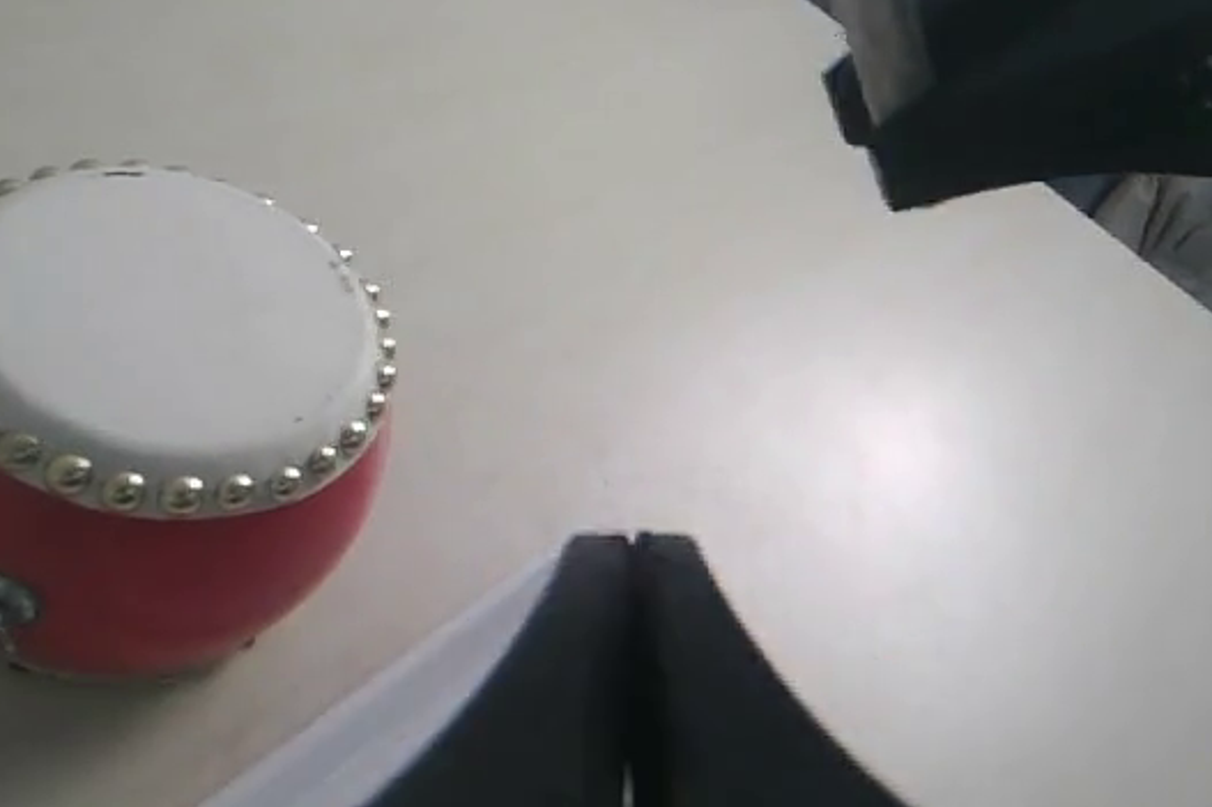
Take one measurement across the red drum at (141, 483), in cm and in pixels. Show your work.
Physical span ≈ 14.7 cm
Edge pixels: (132, 674), (157, 172)
Span in the image = √((157 - 132)² + (674 - 172)²) = 503 px
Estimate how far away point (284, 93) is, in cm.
58.7
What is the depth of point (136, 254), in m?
0.323
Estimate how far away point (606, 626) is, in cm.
9.4
